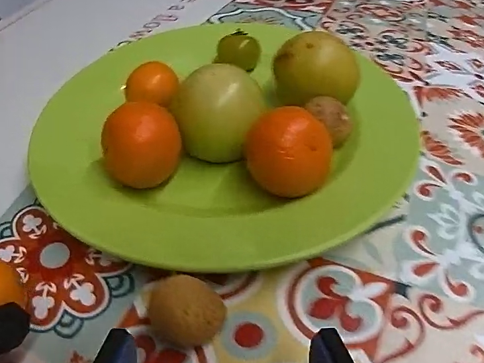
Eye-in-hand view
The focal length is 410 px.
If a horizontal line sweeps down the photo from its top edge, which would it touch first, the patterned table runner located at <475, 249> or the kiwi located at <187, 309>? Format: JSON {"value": "the patterned table runner"}
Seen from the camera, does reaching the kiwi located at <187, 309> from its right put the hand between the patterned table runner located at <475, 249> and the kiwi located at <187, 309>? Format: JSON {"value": "yes"}
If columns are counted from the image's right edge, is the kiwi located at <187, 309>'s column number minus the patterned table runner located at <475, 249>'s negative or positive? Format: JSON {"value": "positive"}
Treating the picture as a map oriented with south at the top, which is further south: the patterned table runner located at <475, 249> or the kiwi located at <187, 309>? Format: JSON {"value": "the patterned table runner"}
